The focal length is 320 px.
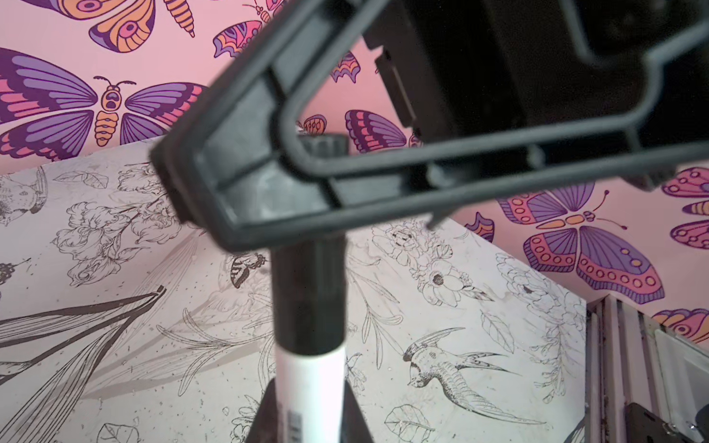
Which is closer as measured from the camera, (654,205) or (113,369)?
(113,369)

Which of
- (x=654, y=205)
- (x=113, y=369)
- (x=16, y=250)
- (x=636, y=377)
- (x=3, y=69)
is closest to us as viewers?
(x=113, y=369)

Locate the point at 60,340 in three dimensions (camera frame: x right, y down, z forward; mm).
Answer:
(-267, 101, 261)

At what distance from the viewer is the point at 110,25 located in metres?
0.402

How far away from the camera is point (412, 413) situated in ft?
1.100

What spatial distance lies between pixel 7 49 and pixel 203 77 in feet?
0.928

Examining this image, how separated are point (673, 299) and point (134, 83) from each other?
88.8cm

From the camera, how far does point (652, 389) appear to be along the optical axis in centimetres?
47.4

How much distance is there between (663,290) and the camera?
0.572 meters

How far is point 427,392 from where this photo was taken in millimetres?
359

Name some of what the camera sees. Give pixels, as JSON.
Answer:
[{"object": "black pen cap", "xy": [308, 301]}]

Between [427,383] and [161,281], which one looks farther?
[427,383]

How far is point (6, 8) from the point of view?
30.7 centimetres

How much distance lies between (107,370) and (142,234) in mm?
164

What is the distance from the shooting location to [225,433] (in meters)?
0.262

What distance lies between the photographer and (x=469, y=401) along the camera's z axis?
1.212 feet

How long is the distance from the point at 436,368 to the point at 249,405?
0.685 feet

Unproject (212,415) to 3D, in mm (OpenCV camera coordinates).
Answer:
(-123, 156, 268)
